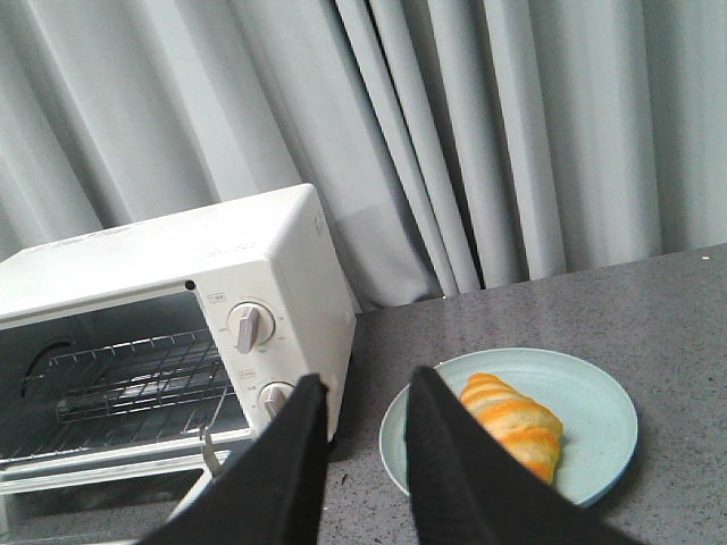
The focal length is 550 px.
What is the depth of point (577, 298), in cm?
64.5
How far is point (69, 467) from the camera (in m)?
0.521
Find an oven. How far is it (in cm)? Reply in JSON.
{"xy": [285, 285], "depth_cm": 43.7}
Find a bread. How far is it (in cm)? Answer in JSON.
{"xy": [514, 424], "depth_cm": 41.2}
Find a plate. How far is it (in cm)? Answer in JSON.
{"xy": [591, 421], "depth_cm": 45.3}
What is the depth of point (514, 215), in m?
0.716
